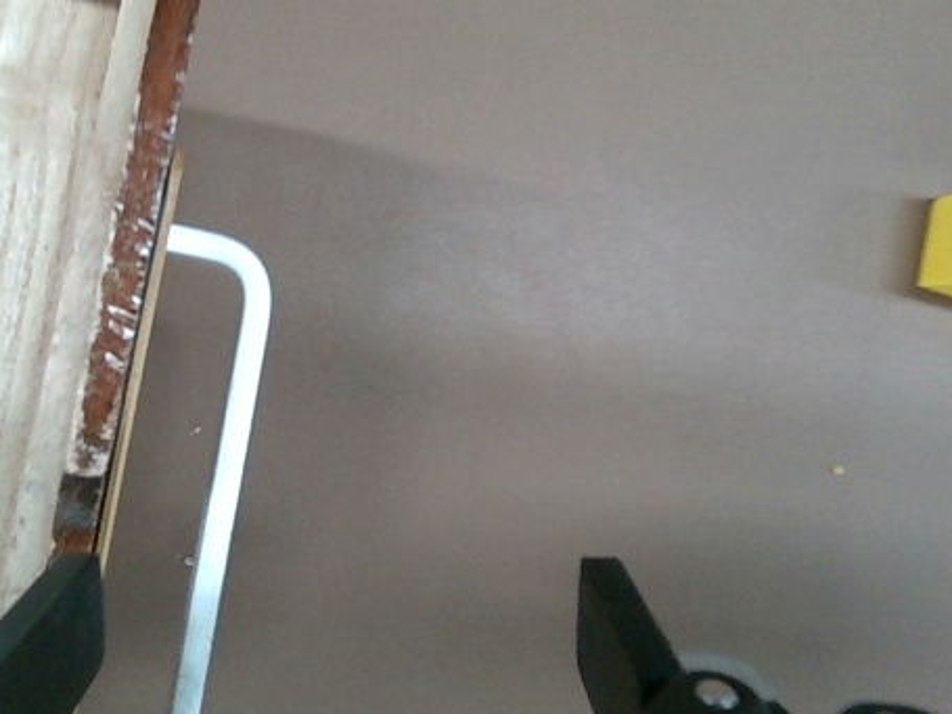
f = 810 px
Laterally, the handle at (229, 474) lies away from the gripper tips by 2.3 inches left.
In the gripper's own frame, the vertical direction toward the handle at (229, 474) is down.
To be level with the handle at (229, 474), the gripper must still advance 7.1 inches.
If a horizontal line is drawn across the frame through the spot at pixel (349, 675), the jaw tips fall above it.
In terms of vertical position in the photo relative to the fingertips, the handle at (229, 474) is further up.
